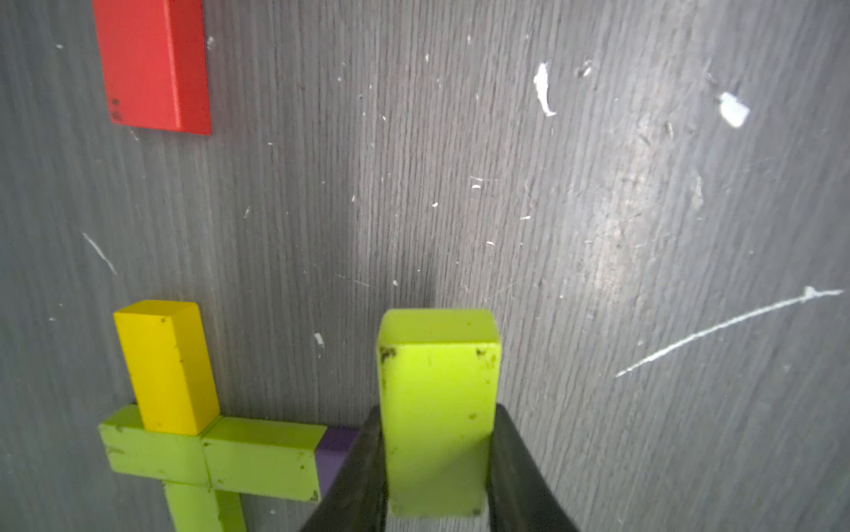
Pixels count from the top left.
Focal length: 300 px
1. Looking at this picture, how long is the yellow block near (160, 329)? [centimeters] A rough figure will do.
6 cm
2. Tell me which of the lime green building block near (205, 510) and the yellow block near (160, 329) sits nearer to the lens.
the yellow block
